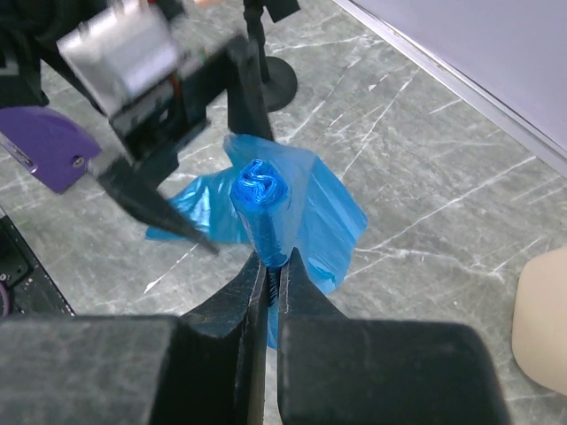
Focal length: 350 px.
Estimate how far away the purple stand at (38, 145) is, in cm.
53.3
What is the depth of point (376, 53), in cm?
63.1
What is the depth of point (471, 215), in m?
0.538
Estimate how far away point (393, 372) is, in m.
0.030
